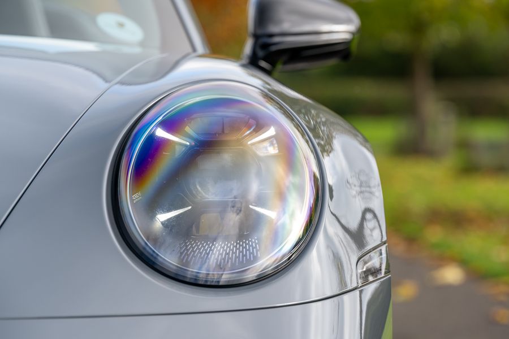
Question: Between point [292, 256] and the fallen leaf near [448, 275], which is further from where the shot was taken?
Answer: the fallen leaf near [448, 275]

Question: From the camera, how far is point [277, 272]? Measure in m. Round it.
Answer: 2.2 meters

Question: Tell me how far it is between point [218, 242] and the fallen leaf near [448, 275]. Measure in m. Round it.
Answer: 2.5 meters

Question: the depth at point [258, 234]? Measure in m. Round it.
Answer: 2.2 meters

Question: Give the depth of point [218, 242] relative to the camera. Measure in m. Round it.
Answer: 2.2 meters

